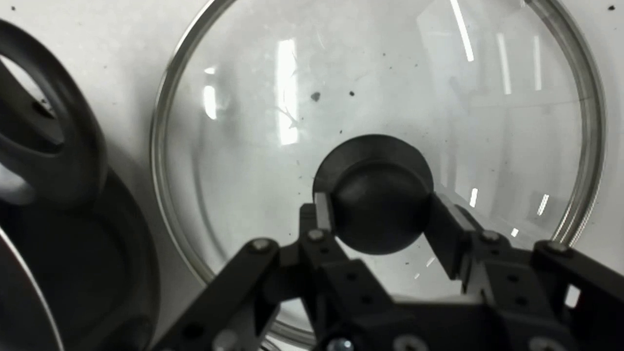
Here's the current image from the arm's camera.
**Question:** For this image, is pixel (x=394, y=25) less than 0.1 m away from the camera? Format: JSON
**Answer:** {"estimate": false}

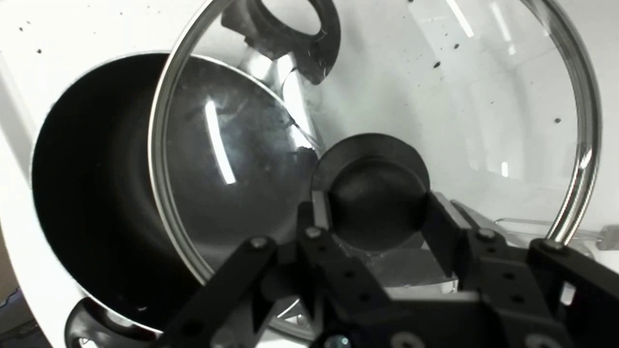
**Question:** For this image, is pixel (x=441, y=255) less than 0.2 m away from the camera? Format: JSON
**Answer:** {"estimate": true}

